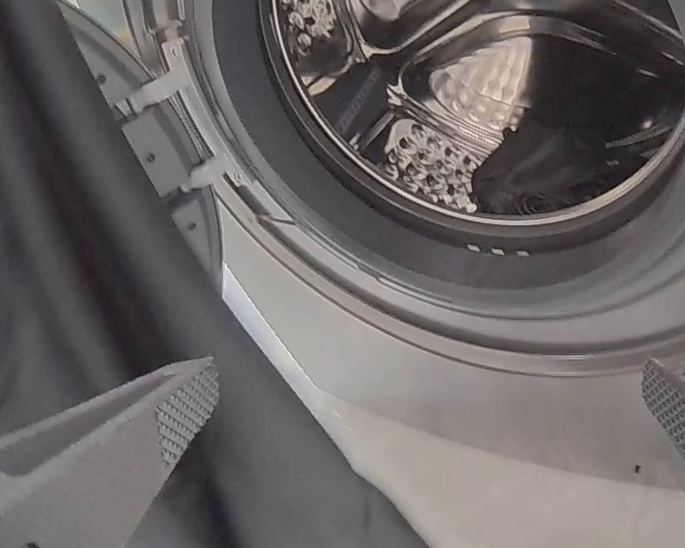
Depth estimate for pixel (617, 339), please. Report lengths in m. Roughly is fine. roughly 0.29 m
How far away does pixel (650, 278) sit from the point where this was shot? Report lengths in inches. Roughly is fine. roughly 9 in
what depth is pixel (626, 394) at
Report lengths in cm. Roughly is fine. roughly 32 cm
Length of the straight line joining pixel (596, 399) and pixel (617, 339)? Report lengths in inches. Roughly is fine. roughly 3 in
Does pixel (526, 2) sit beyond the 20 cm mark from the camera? yes
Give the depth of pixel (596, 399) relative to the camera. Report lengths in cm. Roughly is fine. roughly 35 cm
